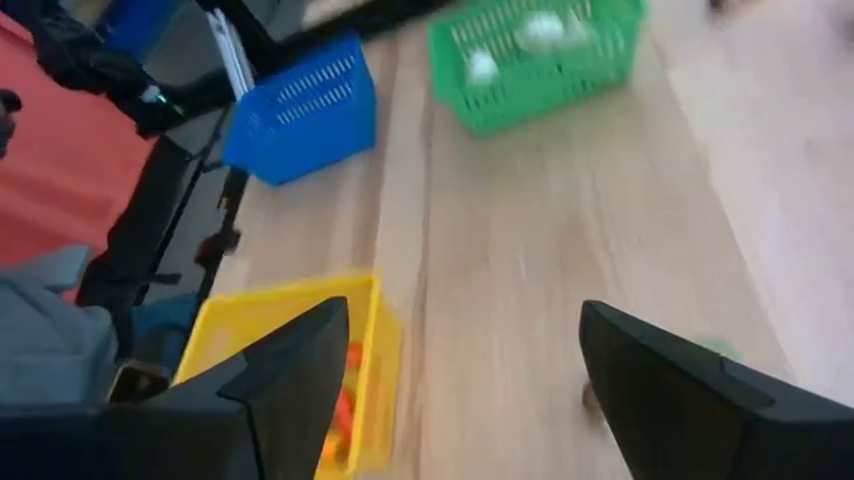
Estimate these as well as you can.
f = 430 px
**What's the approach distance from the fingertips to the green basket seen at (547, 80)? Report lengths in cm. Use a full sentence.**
The along-axis distance from the fingertips to the green basket seen at (547, 80) works out to 23.8 cm.

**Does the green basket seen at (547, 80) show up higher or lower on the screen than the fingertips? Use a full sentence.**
The green basket seen at (547, 80) is higher in the picture.

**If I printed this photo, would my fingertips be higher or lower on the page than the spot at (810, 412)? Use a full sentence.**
The fingertips are higher in the photo.

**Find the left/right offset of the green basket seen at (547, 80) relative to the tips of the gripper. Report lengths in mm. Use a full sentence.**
Centering the tool tip on the green basket seen at (547, 80) calls for a sideways translation of 76 mm to the right.

